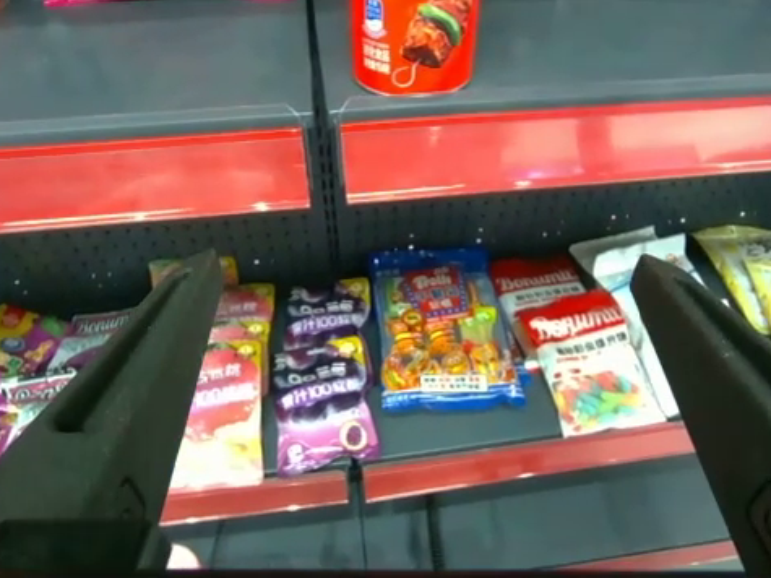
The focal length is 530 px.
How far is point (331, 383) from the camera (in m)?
0.613
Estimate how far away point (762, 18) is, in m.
0.330
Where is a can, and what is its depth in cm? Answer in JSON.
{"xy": [414, 28], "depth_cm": 24.1}
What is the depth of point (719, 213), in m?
0.800
